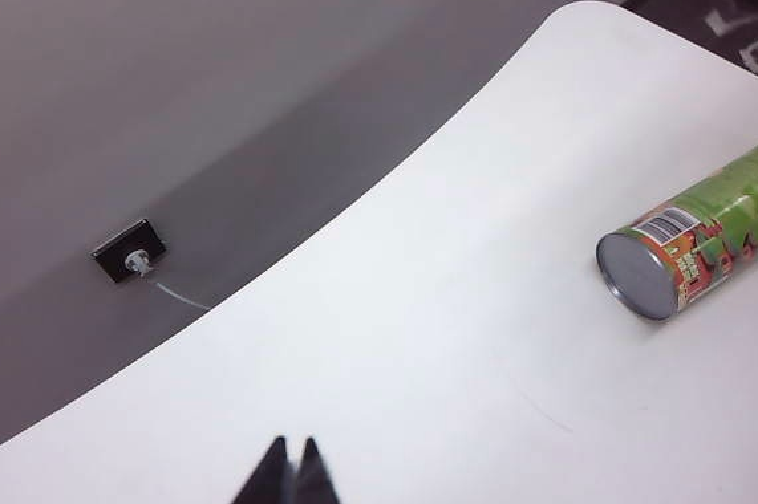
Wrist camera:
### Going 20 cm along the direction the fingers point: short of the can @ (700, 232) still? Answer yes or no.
Yes.

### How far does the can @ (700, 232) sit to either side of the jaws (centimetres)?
23.0 cm to the right.

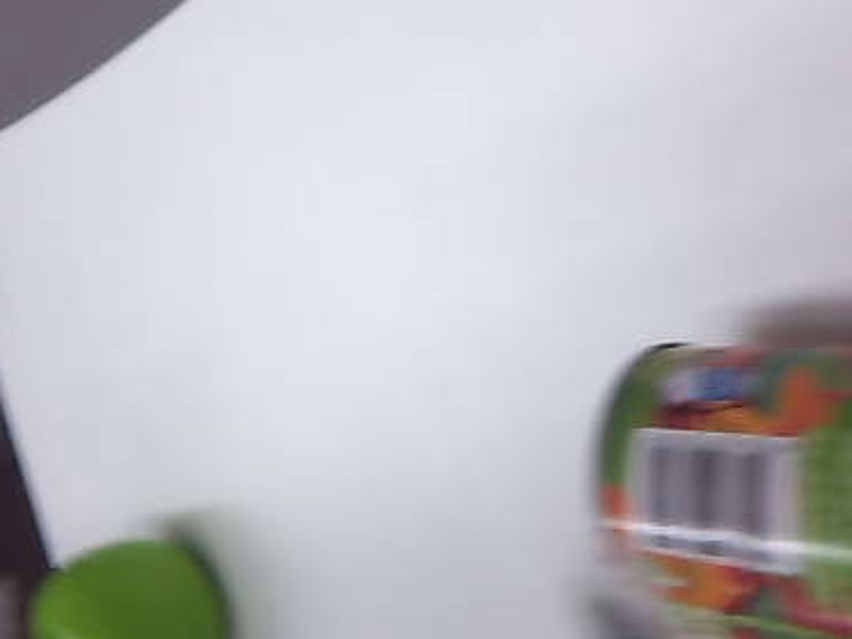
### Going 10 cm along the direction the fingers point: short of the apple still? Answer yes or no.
Yes.

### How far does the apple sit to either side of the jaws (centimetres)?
9.3 cm to the left.

